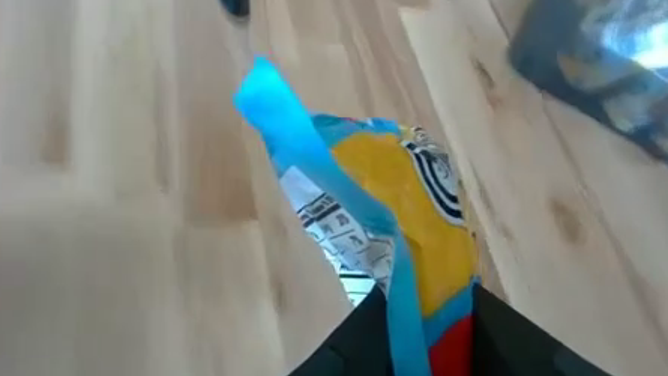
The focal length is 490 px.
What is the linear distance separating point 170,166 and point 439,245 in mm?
221

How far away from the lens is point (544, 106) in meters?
0.360

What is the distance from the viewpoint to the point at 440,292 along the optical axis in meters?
0.087

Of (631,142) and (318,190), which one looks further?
(631,142)

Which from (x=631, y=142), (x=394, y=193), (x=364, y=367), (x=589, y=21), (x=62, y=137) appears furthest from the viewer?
(x=631, y=142)

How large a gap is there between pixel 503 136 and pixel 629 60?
0.318ft

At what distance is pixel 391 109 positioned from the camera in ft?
1.090

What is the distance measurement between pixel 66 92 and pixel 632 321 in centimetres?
35.9

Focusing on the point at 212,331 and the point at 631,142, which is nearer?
the point at 212,331

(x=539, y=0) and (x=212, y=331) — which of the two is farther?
(x=539, y=0)

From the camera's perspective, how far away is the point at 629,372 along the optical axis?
25.4 centimetres

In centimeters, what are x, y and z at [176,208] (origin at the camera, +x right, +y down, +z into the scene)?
(-8.3, 1.1, 26.9)

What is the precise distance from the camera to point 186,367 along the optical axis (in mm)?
226

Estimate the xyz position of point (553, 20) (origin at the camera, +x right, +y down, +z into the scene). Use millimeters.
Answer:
(151, -115, 328)

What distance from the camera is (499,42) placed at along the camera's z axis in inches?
15.38

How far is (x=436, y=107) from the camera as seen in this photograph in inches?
13.39

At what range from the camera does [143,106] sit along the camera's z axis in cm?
30.1

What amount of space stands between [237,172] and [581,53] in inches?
9.60

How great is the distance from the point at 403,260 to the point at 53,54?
29.7 centimetres

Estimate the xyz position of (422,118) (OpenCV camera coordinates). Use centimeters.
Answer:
(6.1, -4.8, 33.3)

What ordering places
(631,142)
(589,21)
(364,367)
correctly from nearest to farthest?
(364,367) → (589,21) → (631,142)

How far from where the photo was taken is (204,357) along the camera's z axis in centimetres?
23.0

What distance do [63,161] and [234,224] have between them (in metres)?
0.095
